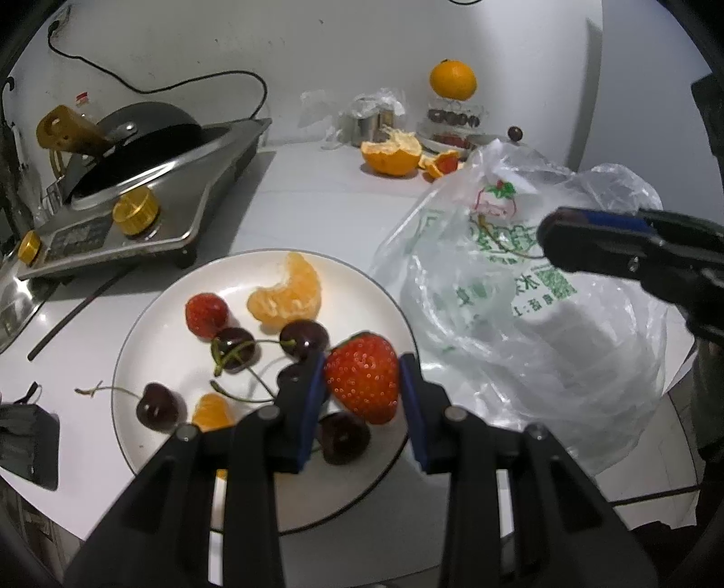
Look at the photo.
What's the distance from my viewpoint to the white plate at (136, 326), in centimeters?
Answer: 14.0 cm
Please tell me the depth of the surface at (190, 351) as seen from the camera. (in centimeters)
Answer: 15.9 cm
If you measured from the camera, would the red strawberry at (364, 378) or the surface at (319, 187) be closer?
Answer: the red strawberry at (364, 378)
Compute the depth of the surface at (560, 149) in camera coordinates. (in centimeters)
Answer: 66.2 cm
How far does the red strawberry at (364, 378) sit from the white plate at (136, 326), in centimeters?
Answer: 15.5 cm
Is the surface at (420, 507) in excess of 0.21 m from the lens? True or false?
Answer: false
